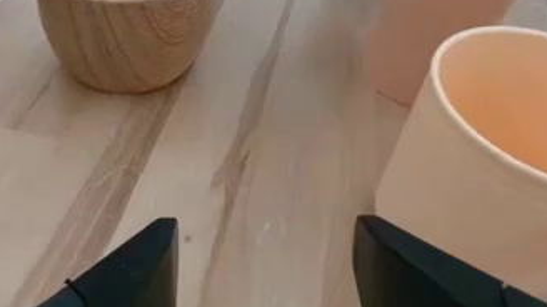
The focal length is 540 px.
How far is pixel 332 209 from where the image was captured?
0.863ft

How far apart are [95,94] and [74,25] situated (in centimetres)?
4.7

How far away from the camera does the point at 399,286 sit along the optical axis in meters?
0.09

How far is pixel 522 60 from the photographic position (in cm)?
22.8

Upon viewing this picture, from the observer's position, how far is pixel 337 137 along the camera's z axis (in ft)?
0.97

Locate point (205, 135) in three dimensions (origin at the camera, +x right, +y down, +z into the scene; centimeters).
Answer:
(-3.6, -0.9, 28.2)

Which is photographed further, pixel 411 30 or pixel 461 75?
pixel 411 30

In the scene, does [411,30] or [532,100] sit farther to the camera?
[411,30]

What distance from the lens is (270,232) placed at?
248 mm

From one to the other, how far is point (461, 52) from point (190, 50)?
0.14 metres

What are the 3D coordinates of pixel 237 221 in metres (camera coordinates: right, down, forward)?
(-0.017, 0.031, 0.249)

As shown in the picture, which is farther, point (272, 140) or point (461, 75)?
point (272, 140)

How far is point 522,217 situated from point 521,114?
0.08 meters

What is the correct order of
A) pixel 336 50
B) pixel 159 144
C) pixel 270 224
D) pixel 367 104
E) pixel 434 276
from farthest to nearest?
pixel 336 50 → pixel 367 104 → pixel 159 144 → pixel 270 224 → pixel 434 276

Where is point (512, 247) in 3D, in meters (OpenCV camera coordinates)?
(0.078, 0.031, 0.188)

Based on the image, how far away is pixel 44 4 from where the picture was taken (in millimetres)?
259

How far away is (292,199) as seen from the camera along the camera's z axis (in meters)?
0.26

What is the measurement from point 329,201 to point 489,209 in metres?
0.09

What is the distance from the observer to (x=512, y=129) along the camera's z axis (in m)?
0.24

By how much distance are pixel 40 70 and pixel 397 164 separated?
0.20 metres

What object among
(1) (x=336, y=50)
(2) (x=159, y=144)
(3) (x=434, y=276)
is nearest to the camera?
(3) (x=434, y=276)

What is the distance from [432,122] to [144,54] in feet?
0.48

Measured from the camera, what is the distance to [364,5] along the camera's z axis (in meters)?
0.40
